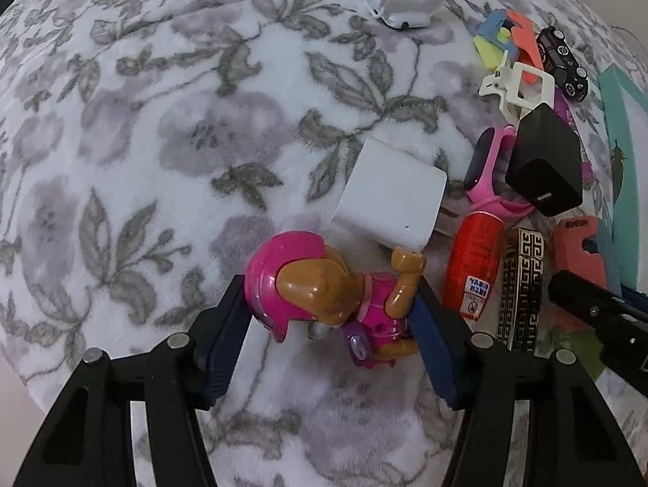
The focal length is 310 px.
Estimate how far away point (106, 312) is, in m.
0.124
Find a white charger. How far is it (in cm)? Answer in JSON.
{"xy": [388, 194], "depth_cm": 12.9}
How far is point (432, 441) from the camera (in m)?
0.118
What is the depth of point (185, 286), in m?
0.133
